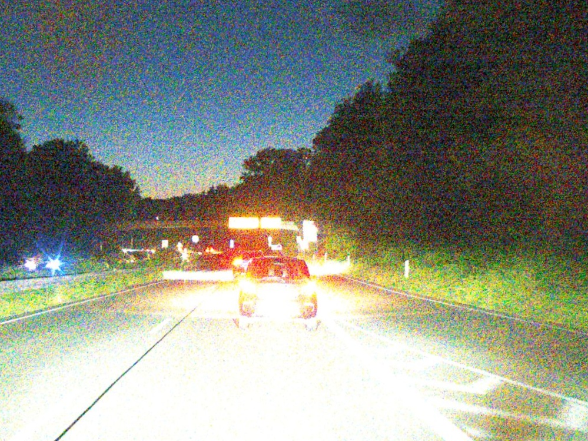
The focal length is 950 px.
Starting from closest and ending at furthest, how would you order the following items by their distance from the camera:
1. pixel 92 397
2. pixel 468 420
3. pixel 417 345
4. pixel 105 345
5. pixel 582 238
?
pixel 468 420, pixel 92 397, pixel 105 345, pixel 417 345, pixel 582 238

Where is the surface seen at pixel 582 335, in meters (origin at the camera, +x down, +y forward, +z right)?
(2.19, 19.09, 5.74)

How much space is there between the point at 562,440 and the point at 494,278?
76.1ft

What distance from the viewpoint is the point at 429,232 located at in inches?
2084

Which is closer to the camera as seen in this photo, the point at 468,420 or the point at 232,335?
the point at 468,420

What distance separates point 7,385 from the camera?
10905mm

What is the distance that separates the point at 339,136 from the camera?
7860cm

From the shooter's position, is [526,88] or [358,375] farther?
[526,88]

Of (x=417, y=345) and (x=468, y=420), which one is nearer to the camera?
(x=468, y=420)

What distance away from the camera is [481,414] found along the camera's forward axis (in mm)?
9539

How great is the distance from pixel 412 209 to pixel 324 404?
141 ft

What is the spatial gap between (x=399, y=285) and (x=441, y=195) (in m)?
4.46

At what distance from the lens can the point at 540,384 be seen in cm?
1185

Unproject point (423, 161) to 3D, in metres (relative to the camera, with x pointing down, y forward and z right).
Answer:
(-2.77, 46.94, 6.35)

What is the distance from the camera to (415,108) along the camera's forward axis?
43405mm

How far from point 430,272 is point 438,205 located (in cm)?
914

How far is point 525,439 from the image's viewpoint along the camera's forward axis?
8.25 meters

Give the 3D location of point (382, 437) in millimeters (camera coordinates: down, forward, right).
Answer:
(1778, 8155, 764)

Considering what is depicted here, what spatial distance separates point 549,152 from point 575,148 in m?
0.67

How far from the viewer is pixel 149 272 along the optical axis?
2289 inches

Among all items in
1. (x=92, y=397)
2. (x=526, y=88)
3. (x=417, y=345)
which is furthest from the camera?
(x=526, y=88)

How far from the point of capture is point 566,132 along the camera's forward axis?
2612 cm

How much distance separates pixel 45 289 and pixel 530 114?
605 inches
